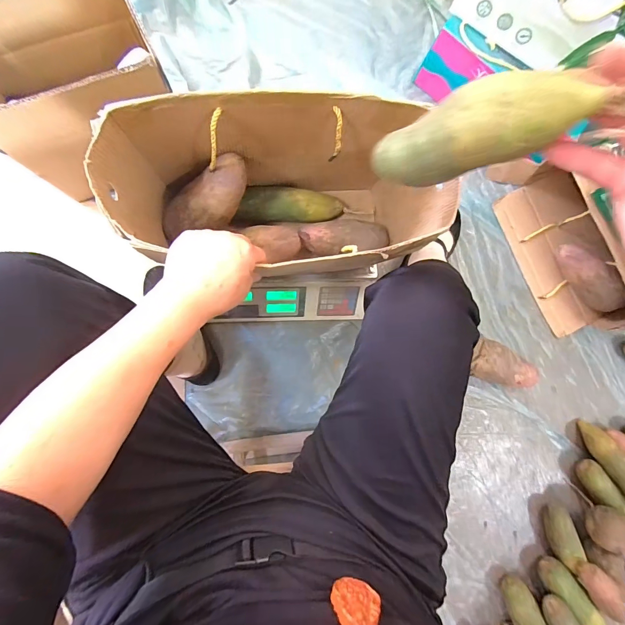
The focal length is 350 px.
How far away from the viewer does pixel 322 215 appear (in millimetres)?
593

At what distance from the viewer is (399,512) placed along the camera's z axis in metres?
0.348

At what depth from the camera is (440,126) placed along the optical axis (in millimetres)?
261

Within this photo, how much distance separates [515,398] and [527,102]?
71.5cm

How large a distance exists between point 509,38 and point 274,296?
65.2cm

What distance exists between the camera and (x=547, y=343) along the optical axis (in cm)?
78.4

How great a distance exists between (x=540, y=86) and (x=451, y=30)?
2.057 ft

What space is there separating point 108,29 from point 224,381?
620 mm

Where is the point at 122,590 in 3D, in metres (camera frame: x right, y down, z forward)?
(-0.166, 0.243, 0.302)

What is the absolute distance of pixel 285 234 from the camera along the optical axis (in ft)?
1.841

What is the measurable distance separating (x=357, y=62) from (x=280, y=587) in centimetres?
94.5

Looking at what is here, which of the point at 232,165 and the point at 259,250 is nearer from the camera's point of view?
the point at 259,250

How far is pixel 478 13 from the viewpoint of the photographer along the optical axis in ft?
2.078

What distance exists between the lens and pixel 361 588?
0.839ft

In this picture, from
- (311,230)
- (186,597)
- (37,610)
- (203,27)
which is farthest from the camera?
(203,27)

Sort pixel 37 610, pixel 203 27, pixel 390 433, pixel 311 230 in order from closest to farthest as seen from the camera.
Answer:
pixel 37 610
pixel 390 433
pixel 311 230
pixel 203 27

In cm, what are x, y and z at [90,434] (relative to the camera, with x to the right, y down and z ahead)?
(-15.5, 8.5, 24.1)

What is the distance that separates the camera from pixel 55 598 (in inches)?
8.04

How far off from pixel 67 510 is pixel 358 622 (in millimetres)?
208

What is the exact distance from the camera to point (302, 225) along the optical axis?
583 mm

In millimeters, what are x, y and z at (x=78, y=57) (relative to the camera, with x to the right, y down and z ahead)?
(-377, -411, 556)

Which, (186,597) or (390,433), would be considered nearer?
(186,597)

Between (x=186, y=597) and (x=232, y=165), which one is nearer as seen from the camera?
(x=186, y=597)
